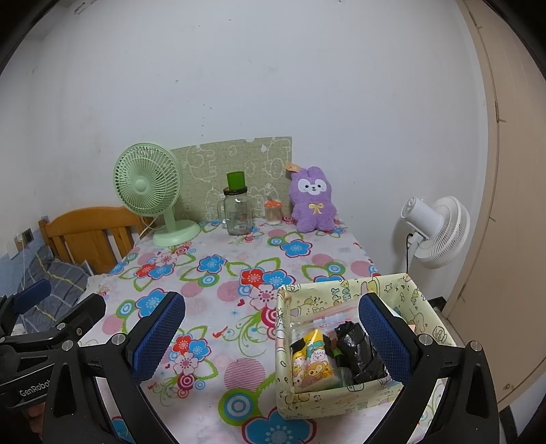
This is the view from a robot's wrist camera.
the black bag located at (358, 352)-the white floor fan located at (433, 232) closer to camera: The black bag
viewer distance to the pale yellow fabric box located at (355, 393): 12.7 cm
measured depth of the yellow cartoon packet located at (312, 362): 19.1 cm
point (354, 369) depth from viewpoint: 17.7 cm
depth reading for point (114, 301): 36.5 cm
